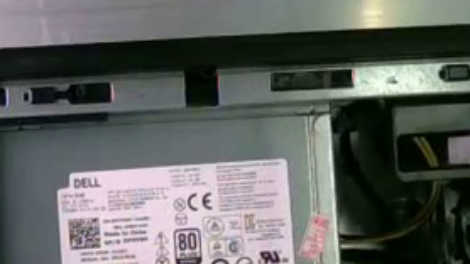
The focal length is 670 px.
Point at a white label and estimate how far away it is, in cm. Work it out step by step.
Location: (195, 227)
Endpoints: (61, 238), (290, 221)
Apparent span = √((290 - 61)² + (238 - 221)²) = 230 px
Physical span ≈ 7.7 cm
Distance from the camera = focal length × physical span / apparent span = 670 × 7.7 / 230 = 22.4 cm
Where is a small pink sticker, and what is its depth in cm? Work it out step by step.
Location: (311, 249)
Endpoints: (308, 260), (322, 216)
Apparent span = √((322 - 308)² + (260 - 216)²) = 46 px
Physical span ≈ 1.5 cm
Distance from the camera = focal length × physical span / apparent span = 670 × 1.5 / 46 = 21.8 cm
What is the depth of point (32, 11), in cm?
38.1
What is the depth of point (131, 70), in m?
0.21
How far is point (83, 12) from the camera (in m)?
0.38
